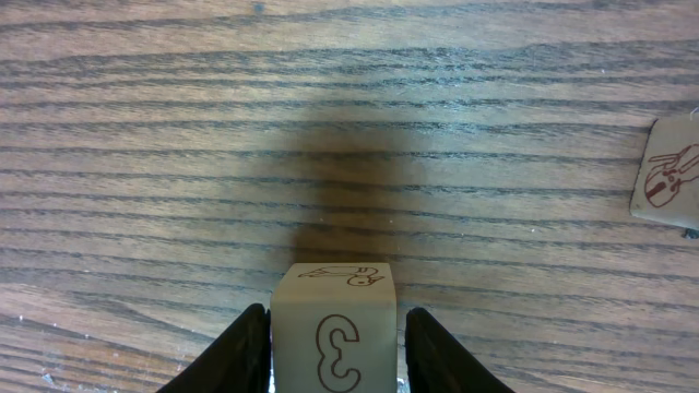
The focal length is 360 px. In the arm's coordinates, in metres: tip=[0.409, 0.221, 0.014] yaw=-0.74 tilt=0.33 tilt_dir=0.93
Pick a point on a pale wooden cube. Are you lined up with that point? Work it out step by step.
Pale wooden cube: at (333, 333)
Going straight down, the gripper lands at: (345, 324)
Gap right in the image ≈ -0.003 m
Gap up in the image ≈ 0.004 m
Image right, in the arm's axes = (cos(yaw), sin(yaw)) = (cos(-0.74), sin(-0.74)) = (0.738, -0.674)
Image up, in the arm's axes = (-sin(yaw), cos(yaw)) = (0.674, 0.738)
Move = gap right · image right + gap up · image up = -0.003 · (0.738, -0.674) + 0.004 · (0.674, 0.738) = (0.000, 0.005) m
New position = tip + move = (0.409, 0.221) + (0.000, 0.005) = (0.409, 0.226) m
Distance to move = √(0.000² + 0.005²) = 0.005 m
Lined up (within 0.02 m)? 0.005 < 0.02, so yes
